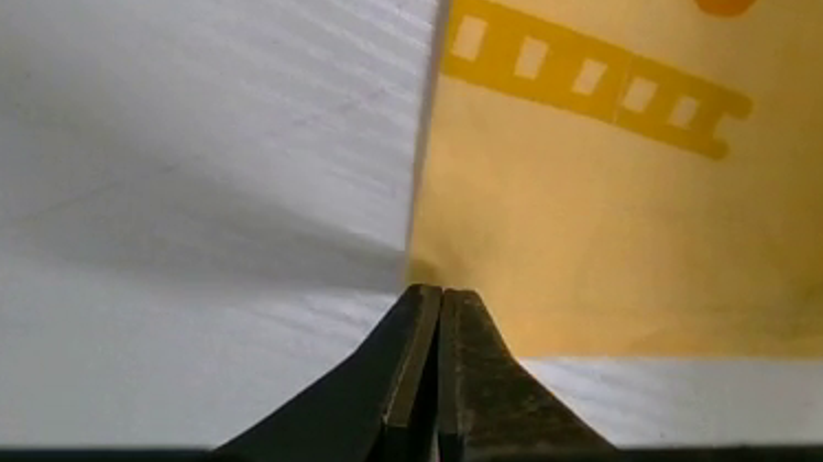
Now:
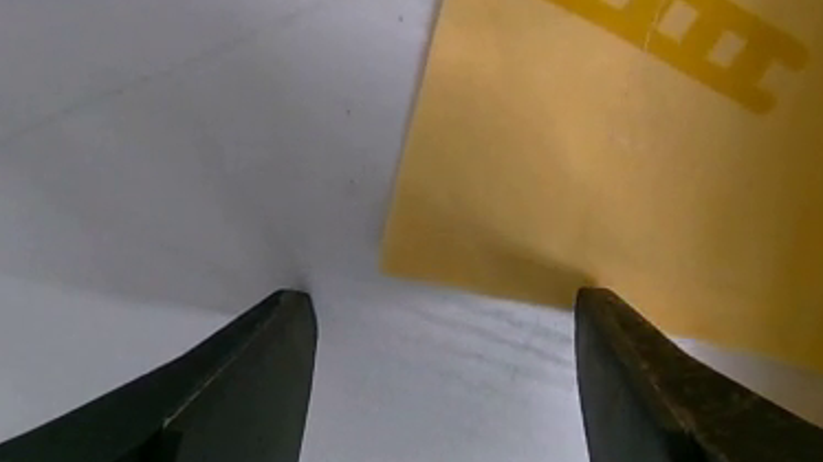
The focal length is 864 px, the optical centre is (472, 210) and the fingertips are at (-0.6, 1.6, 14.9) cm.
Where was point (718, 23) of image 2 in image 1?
[674, 91]
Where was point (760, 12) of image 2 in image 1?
[708, 75]
